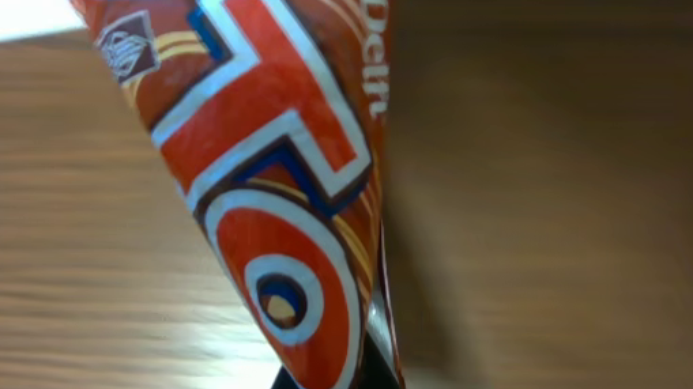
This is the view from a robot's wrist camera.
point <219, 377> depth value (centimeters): 15.4
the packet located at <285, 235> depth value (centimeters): 6.4
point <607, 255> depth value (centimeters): 15.2
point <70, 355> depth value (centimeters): 15.1
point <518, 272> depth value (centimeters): 15.2
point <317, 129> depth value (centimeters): 6.7
